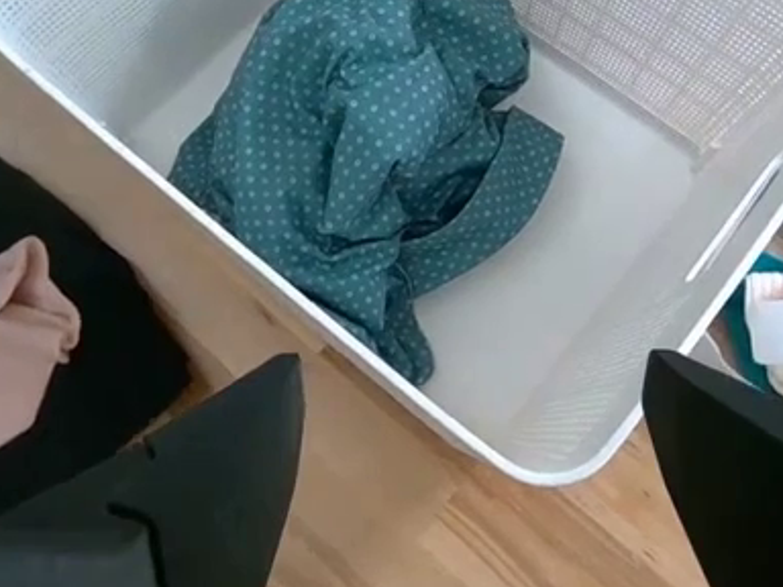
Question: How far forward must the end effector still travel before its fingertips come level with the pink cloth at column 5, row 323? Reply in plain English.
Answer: To be level with the pink cloth at column 5, row 323, the gripper must still advance 222 millimeters.

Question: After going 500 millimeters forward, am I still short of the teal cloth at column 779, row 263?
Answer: no

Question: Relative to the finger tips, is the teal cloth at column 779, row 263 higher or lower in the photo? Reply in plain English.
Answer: The teal cloth at column 779, row 263 is higher in the photo.

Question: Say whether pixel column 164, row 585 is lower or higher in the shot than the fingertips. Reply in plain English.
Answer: Pixel column 164, row 585 is lower in the shot.

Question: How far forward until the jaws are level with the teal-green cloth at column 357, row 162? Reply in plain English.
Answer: In the gripper's forward direction, the gap from the tips to the teal-green cloth at column 357, row 162 measures 235 millimeters.

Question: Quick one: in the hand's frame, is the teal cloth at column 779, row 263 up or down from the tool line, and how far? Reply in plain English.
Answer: For the arm to point straight at the teal cloth at column 779, row 263, its up/down shift in gripper coordinates is 93 millimeters down.

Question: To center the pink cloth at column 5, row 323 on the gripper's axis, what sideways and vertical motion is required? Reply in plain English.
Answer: The in-plane displacement from the gripper axis to the pink cloth at column 5, row 323 amounts to 236 millimeters left and 99 millimeters down.

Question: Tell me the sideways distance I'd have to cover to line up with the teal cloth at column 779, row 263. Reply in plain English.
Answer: Centering the tool tip on the teal cloth at column 779, row 263 calls for a sideways translation of 216 millimeters right.

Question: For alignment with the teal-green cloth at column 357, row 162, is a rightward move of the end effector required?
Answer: no

